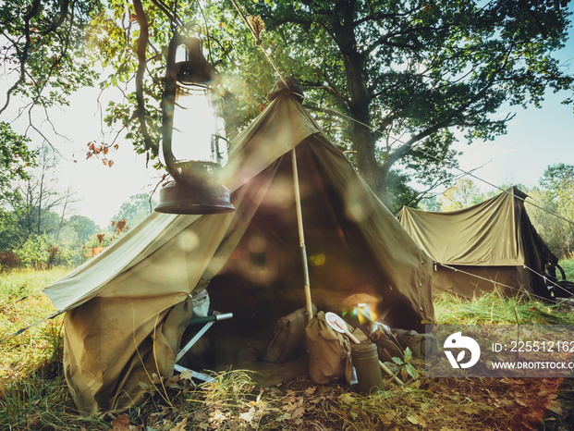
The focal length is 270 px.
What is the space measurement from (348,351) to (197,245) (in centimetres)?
174

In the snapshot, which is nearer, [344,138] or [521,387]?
[521,387]

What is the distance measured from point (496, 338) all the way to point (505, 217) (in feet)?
12.4

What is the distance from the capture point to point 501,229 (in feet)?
19.6

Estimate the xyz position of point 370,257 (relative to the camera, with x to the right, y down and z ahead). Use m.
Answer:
(1.25, 0.64, 4.11)

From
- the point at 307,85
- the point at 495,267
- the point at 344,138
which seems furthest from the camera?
the point at 344,138

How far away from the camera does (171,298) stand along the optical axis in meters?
2.26

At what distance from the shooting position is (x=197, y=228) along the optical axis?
102 inches

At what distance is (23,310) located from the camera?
14.3ft

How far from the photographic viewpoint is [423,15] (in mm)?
7043

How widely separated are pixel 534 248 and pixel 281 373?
235 inches

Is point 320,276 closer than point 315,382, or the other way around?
point 315,382

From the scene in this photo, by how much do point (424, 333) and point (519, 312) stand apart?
82.3 inches

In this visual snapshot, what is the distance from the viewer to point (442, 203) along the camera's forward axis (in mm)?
30946

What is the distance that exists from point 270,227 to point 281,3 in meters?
6.00

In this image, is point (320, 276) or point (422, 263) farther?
point (320, 276)

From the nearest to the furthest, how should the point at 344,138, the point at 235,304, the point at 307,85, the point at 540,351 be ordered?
the point at 540,351
the point at 235,304
the point at 307,85
the point at 344,138

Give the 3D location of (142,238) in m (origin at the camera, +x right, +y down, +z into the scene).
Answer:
(-1.66, 0.26, 3.04)

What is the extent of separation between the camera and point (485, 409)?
2074mm

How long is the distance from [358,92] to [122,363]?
29.7 feet

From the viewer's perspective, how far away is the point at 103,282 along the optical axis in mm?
2157

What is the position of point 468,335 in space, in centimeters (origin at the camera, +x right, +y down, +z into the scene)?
(225, 149, 342)

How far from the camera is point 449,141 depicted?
12270 millimetres
